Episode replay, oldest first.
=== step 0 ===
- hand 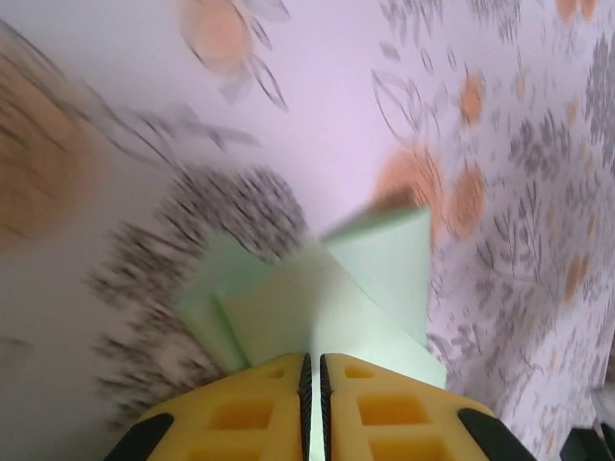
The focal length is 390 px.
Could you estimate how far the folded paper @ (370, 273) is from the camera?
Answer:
Roughly 110 mm.
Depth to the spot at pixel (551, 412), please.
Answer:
Roughly 338 mm.
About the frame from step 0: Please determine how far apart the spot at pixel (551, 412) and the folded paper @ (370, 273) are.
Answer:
Roughly 337 mm.
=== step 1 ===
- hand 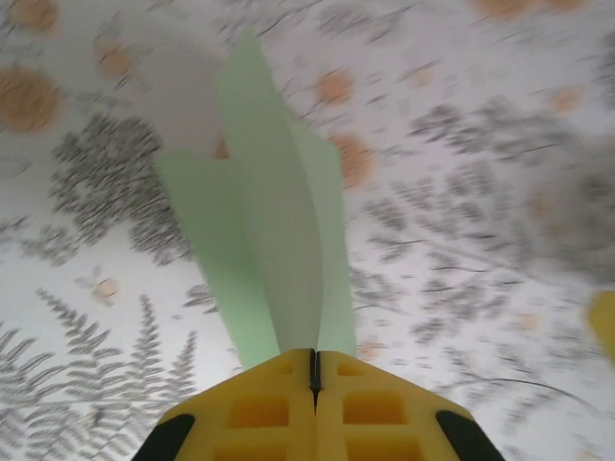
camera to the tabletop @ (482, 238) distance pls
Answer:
Roughly 213 mm.
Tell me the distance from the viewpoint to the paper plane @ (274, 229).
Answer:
Roughly 190 mm.
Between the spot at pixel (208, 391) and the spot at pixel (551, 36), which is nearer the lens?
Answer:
The spot at pixel (208, 391).
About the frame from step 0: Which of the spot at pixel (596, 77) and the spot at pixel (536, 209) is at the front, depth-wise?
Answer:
The spot at pixel (536, 209).
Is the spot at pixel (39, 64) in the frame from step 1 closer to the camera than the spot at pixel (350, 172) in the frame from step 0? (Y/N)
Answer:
N.
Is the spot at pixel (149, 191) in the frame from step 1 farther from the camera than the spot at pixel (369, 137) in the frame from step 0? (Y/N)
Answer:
Y.
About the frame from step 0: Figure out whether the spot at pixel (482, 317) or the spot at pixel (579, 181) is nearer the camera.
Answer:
The spot at pixel (482, 317).
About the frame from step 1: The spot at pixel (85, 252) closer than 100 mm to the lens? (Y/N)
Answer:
N.
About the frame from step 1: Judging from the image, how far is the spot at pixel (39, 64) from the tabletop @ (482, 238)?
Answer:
Roughly 234 mm.
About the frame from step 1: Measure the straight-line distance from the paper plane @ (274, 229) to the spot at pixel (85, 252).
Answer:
Roughly 86 mm.
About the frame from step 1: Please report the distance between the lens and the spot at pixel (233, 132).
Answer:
Roughly 186 mm.
